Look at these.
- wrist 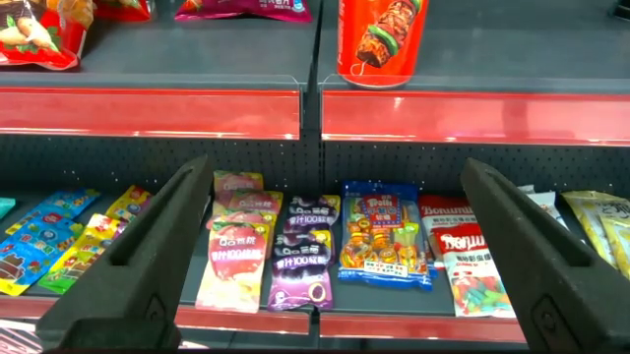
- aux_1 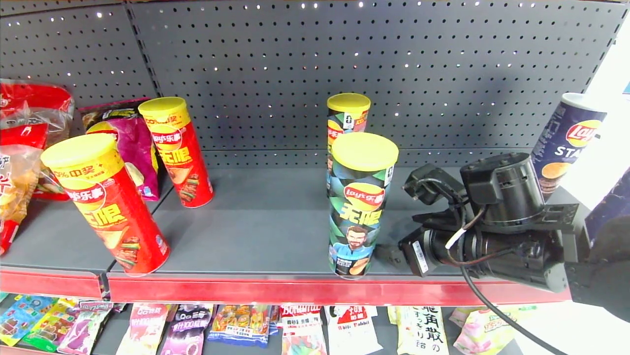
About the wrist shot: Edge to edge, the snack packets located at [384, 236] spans 151 mm.
